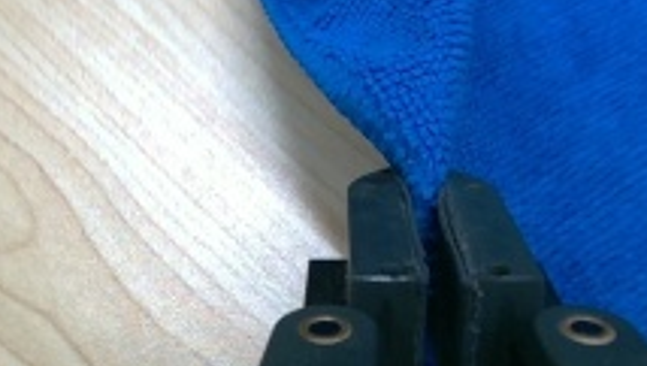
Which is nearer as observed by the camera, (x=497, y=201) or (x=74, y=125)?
(x=497, y=201)

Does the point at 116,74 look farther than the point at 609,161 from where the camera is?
Yes

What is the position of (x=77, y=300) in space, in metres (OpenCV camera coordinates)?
(-0.044, 0.021, 0.119)

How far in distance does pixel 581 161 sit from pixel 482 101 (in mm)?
22

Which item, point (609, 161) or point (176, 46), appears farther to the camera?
point (176, 46)

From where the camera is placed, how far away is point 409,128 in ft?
0.345

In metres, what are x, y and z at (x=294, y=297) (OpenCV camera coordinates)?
(-0.005, 0.021, 0.121)

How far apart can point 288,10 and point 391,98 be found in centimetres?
3.7

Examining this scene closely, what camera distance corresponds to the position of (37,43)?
5.71 inches

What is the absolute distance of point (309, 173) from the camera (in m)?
0.133

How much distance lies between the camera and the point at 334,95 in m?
0.113

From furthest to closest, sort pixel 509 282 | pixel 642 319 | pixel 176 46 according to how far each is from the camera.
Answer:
pixel 176 46 > pixel 642 319 > pixel 509 282

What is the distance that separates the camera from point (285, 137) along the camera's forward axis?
13.7cm

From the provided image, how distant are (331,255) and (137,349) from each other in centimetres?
3.8

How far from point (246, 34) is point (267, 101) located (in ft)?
0.061

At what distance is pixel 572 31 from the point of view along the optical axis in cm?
14.0

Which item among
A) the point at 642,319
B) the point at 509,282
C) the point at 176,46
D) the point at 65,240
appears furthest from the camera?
the point at 176,46

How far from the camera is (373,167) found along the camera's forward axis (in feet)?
0.432

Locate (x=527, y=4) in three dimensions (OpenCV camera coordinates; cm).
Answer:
(4.6, -4.0, 14.4)

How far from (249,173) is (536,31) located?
6.8 cm

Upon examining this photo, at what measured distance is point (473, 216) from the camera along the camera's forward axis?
8.7 centimetres

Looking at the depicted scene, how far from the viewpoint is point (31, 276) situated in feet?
0.397
